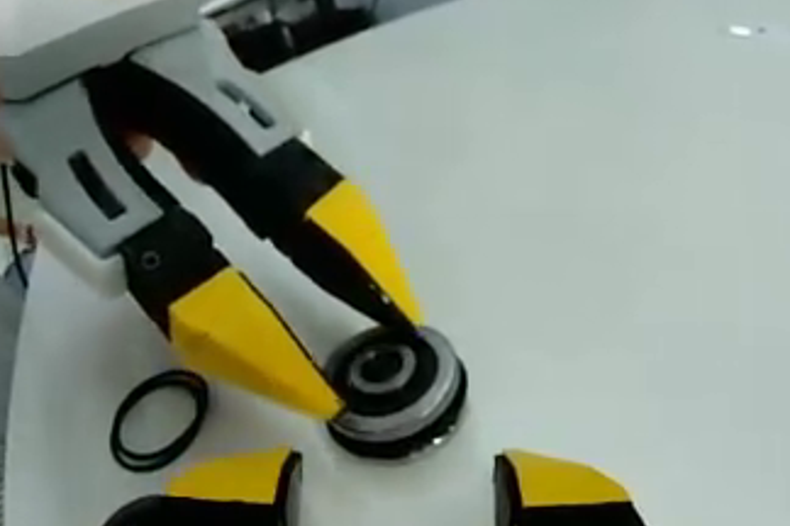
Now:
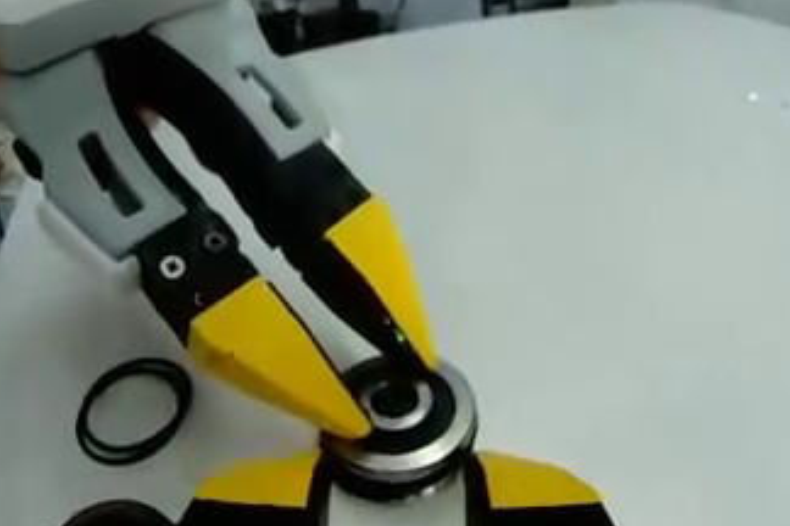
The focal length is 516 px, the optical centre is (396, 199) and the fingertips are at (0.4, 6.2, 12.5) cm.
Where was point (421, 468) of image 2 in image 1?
[407, 426]
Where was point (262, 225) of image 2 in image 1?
[251, 222]
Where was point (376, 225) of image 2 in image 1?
[352, 204]
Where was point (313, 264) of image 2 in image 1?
[300, 249]
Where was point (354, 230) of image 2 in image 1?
[333, 210]
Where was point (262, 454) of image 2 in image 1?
[241, 448]
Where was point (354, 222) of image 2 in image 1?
[332, 203]
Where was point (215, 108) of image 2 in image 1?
[199, 122]
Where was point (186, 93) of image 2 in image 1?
[171, 112]
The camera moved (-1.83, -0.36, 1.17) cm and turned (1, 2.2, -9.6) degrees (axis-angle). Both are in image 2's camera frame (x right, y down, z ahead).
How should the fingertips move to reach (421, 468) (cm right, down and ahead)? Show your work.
Same point in image 1: (407, 426)
Lens distortion: significant, but it mostly cancels in the depth
Without the rotation = (407, 426) rotated by (-1, -2.2, 9.6) degrees = (348, 434)
Shift in x = 348 − 421 = -73 px
Pixels from centre = 348 − 396 = -48 px
Depth = (focal length × move right − pixels from centre × move ahead) / shift = (516 × (-1.83) − (-48) × 1.17) / (-73) = (-944.28 − (-56.16)) / (-73) = -888.12 / (-73) = 12.2 cm
Right of the camera ≈ 0.7 cm
Down from the camera ≈ 7.1 cm
Offset = (right, down, depth) − fingertips = (0.7, 7.1, 12.2) − (0.4, 6.2, 12.5) = (0.3, 0.9, -0.3) cm
Between the fingers? yes
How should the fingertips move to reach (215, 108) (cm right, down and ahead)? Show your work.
Same point in image 1: (199, 122)
Lens distortion: too large to triangulate
Depth by eye ≈ 13.9 cm
Right of the camera ≈ -5.1 cm
Down from the camera ≈ -2.6 cm
Offset = (right, down, depth) − fingertips = (-5.1, -2.6, 13.9) − (0.4, 6.2, 12.5) = (-5.5, -8.8, 1.4) cm
Between the fingers? no
